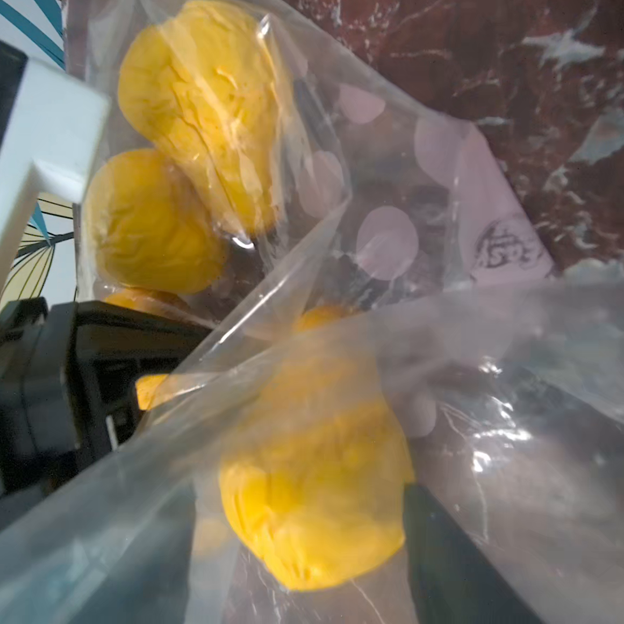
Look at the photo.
vertical error from the gripper's centerline to the yellow fruit seen at <157, 246>, wrist view: up: 3.5 cm
range to the yellow fruit seen at <157, 246>: 16.1 cm
